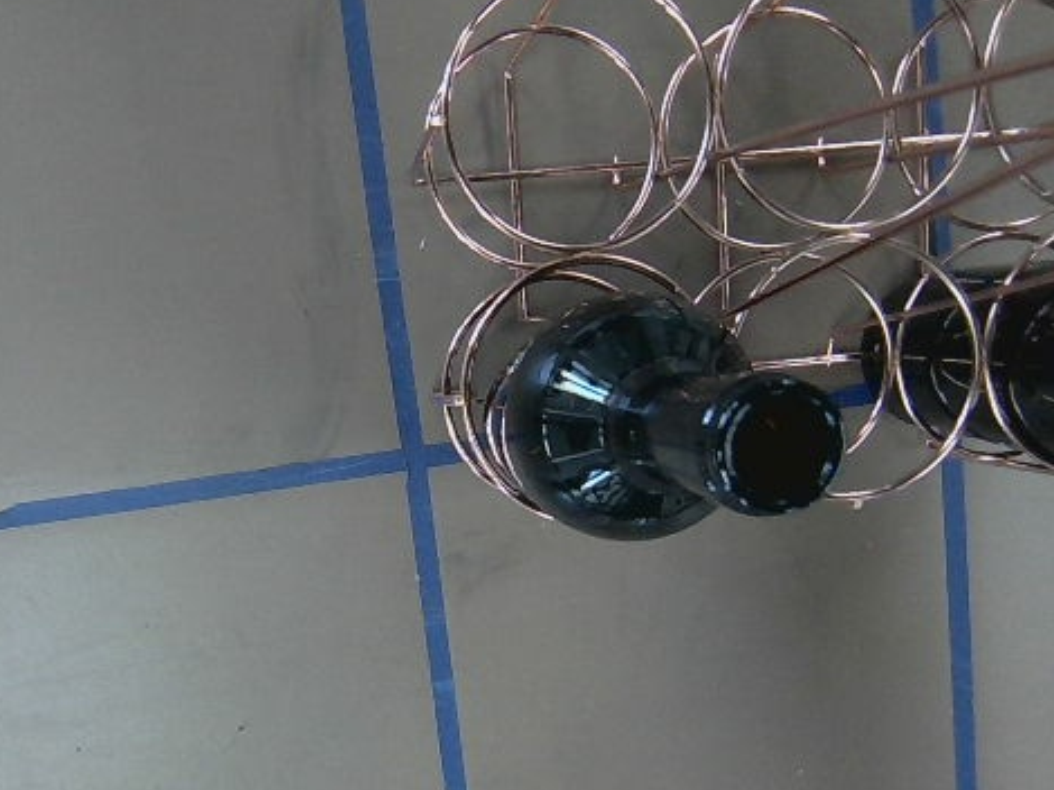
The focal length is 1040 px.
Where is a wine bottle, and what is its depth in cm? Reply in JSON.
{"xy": [640, 420], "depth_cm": 25.3}
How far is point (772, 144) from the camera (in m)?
0.437
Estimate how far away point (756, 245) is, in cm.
40.7
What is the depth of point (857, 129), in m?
0.436
